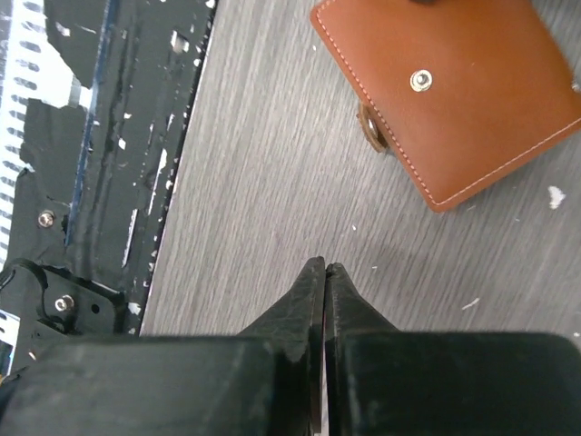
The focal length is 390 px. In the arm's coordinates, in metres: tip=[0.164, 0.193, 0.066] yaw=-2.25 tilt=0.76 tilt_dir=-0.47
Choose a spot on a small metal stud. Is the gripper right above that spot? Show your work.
Small metal stud: at (421, 79)
Where the gripper would land: (348, 242)
Gap right in the image ≈ 0.035 m
Gap up in the image ≈ 0.074 m
Image right, in the arm's axes = (cos(yaw), sin(yaw)) = (cos(-2.25), sin(-2.25)) = (-0.628, -0.778)
Image up, in the arm's axes = (-sin(yaw), cos(yaw)) = (0.778, -0.628)
Move = gap right × image right + gap up × image up = 0.035 × (-0.628, -0.778) + 0.074 × (0.778, -0.628) = (0.036, -0.074) m
New position = tip + move = (0.164, 0.193) + (0.036, -0.074) = (0.200, 0.119) m
Length of the move = √(0.036² + (-0.074)²) = 0.082 m
Lined up (within 0.02 m)? 0.082 ≥ 0.02, so no
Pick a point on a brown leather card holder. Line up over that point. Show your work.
Brown leather card holder: at (454, 65)
Where the gripper would land: (348, 242)
Gap right in the image ≈ 0.048 m
Gap up in the image ≈ 0.080 m
Image right, in the arm's axes = (cos(yaw), sin(yaw)) = (cos(-2.25), sin(-2.25)) = (-0.628, -0.778)
Image up, in the arm's axes = (-sin(yaw), cos(yaw)) = (0.778, -0.628)
Move = gap right × image right + gap up × image up = 0.048 × (-0.628, -0.778) + 0.080 × (0.778, -0.628) = (0.032, -0.088) m
New position = tip + move = (0.164, 0.193) + (0.032, -0.088) = (0.196, 0.105) m
Length of the move = √(0.032² + (-0.088)²) = 0.094 m
Lined up already (within 0.02 m)? 0.094 ≥ 0.02, so no
